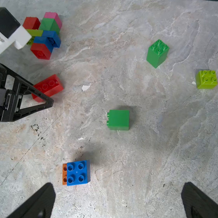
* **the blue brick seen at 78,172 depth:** 204 millimetres
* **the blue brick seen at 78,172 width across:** 36 millimetres
